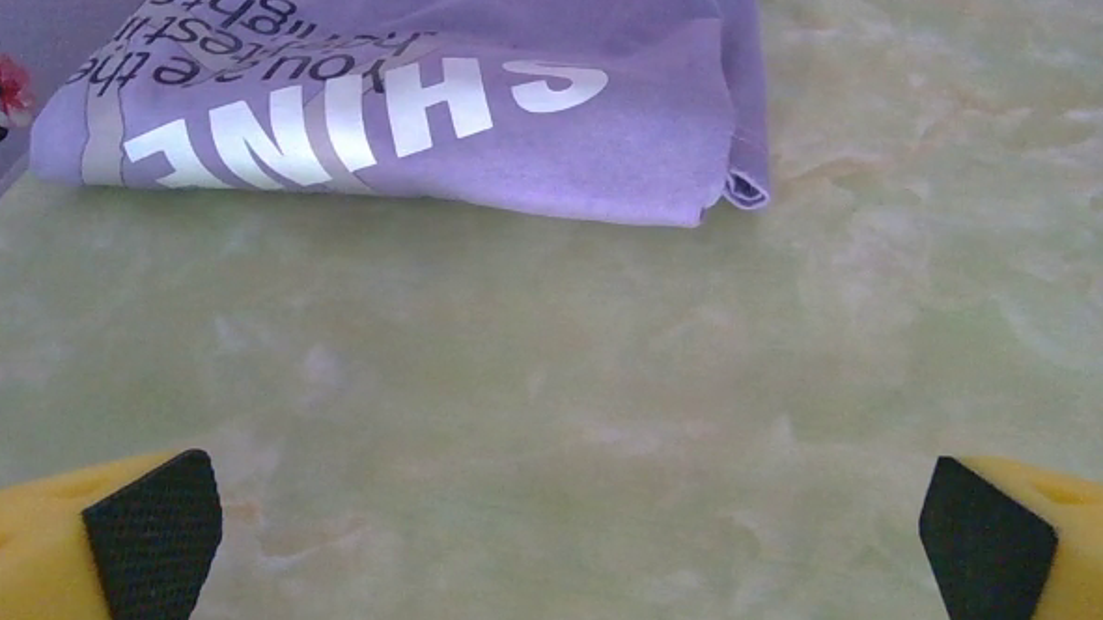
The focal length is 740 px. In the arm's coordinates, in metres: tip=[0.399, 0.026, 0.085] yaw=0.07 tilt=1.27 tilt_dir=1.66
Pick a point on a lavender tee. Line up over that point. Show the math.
Lavender tee: pixel (465, 49)
Spot straight below the gripper: (585, 606)
Offset right in the image ≈ -0.033 m
Offset up in the image ≈ 0.142 m
Image right, in the arm's axes = (cos(yaw), sin(yaw)) = (cos(0.07), sin(0.07)) = (0.998, 0.070)
Image up, in the arm's axes = (-sin(yaw), cos(yaw)) = (-0.070, 0.998)
Move = offset right * image right + offset up * image up = -0.033 * (0.998, 0.070) + 0.142 * (-0.070, 0.998) = (-0.043, 0.139) m
New position = tip + move = (0.399, 0.026) + (-0.043, 0.139) = (0.356, 0.165) m
Length of the move = sqrt((-0.043)^2 + 0.139^2) = 0.145 m
Lined up before the move (within 0.02 m)? 0.145 >= 0.02, so no
